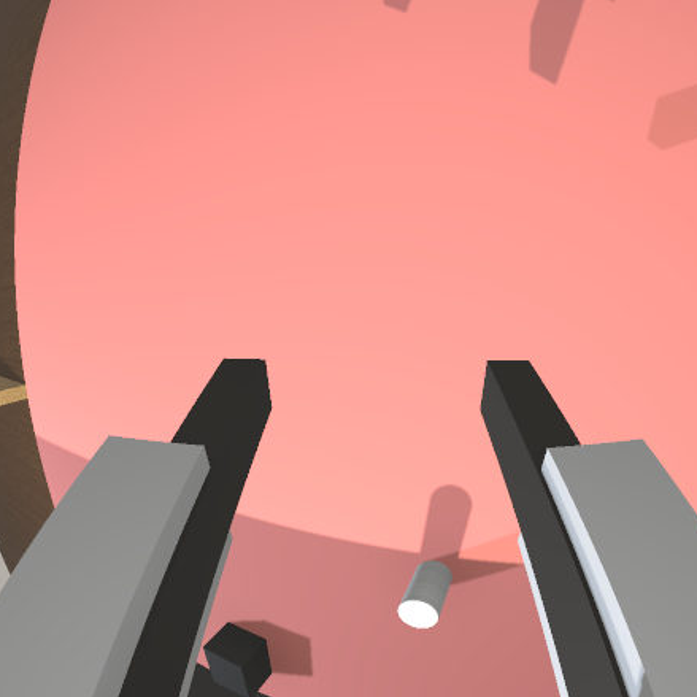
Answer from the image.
What up/down adjustment of the end effector, in its own frame, centers it on the block?
A) 30 cm down B) 30 cm up
A
Camera distance of the cylinder?
A) 21 cm B) 13 cm C) 33 cm D) 8 cm
A
Along the line the hand is pointing, how far ahead of the fingertips does the point at column 315, row 145 lie?
A) 36 cm B) 23 cm C) 56 cm D) 14 cm
D
Tell the distance of the fingers tips to the point at column 240, row 51.
A) 25 cm B) 40 cm
A
vertical offset of the cylinder from the tool axis in the tool frame?
A) 15 cm down B) 15 cm up
A
Is the cylinder to the gripper's left or to its right?
A) right B) left
A
Side offset from my fingertips to the block?
A) 12 cm right B) 12 cm left
B
up or down, tool frame, gripper line to the point at column 315, row 145, how far
A) 7 cm down B) 7 cm up
B
